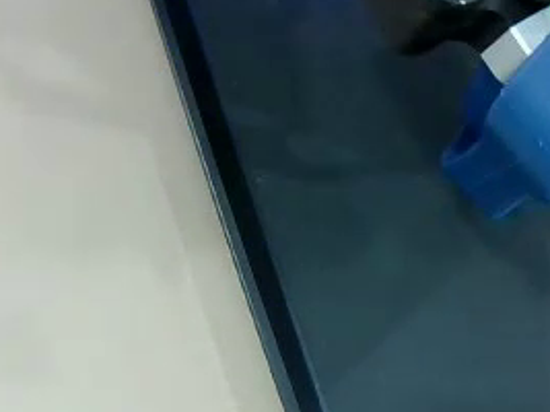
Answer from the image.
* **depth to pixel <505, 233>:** 26.9 cm
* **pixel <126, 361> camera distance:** 24.1 cm
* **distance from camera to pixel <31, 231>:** 24.5 cm
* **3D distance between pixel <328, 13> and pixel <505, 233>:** 10.6 cm
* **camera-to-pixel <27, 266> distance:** 24.3 cm
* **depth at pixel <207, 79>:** 26.2 cm
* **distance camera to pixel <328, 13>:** 27.6 cm
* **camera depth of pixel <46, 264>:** 24.4 cm
